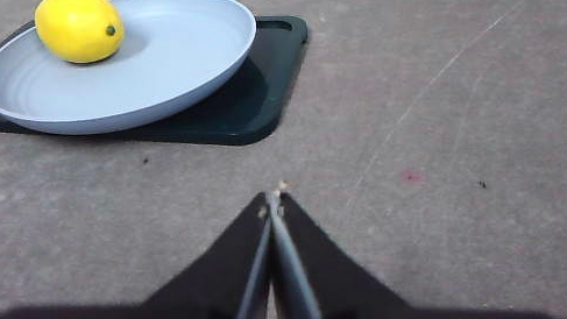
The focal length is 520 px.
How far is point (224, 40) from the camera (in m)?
0.408
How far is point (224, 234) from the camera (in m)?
0.104
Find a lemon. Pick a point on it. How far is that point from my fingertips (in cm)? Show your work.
Where the fingertips would meet: at (276, 230), depth ≈ 12.3 cm
Lemon: at (78, 23), depth ≈ 38.4 cm
Ahead = object depth - fingertip depth = 38.4 - 12.3 = 26.1 cm
Right of the fingertips ≈ -14.2 cm
Down from the fingertips ≈ -8.9 cm
Distance = √(ahead² + right² + down²) = √(26.1² + (-14.2)² + (-8.9)²) = 31.0 cm
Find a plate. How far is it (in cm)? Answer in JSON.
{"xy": [189, 39], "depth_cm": 42.6}
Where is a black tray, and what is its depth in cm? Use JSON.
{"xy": [241, 112], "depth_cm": 34.5}
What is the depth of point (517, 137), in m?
0.304
